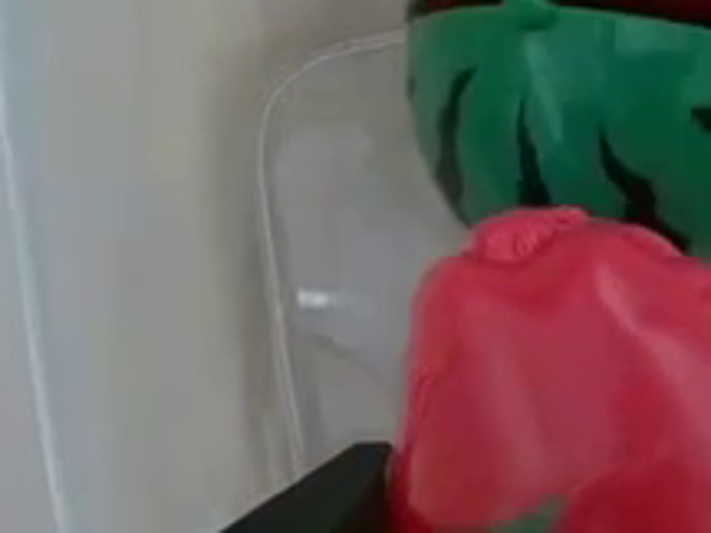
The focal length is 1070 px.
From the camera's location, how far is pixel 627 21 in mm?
112

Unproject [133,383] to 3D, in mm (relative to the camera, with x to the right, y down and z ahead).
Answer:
(-33, 18, 176)

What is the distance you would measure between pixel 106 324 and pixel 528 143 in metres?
0.086

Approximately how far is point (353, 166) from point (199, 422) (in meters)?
0.047

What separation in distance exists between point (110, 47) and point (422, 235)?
5.9 centimetres

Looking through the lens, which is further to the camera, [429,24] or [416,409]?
[429,24]

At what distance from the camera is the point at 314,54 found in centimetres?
18.0

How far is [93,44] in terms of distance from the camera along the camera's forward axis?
0.184 meters

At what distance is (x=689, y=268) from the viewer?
0.094 metres

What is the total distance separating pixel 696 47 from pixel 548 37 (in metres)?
0.016

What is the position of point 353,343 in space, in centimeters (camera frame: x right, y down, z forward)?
(0.0, 1.2, 17.3)

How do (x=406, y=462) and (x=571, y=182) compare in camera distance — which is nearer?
(x=406, y=462)

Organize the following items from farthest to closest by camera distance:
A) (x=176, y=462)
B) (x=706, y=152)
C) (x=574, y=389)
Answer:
1. (x=176, y=462)
2. (x=706, y=152)
3. (x=574, y=389)

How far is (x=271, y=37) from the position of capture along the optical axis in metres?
0.181

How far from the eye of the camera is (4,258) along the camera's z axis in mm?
181

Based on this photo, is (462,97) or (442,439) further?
(462,97)

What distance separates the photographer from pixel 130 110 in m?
0.182

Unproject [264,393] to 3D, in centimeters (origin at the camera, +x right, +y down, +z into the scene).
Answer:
(-1.3, 2.0, 17.4)

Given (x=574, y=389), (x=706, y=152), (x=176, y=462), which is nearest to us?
(x=574, y=389)

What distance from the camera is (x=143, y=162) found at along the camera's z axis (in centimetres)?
18.0

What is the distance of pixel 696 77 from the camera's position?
11.1 cm

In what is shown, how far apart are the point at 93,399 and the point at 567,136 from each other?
0.095 m
